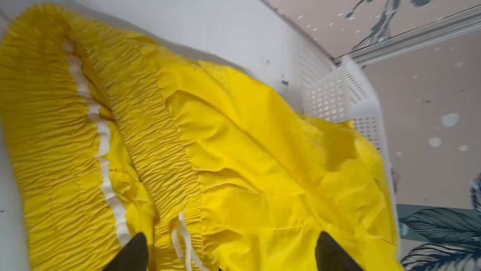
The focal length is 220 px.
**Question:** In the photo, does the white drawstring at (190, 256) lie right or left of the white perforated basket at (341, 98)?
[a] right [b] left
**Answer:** [b]

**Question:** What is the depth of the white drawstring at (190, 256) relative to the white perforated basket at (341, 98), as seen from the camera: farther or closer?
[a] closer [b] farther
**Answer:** [a]

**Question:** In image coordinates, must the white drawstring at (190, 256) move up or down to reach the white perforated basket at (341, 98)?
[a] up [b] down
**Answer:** [a]

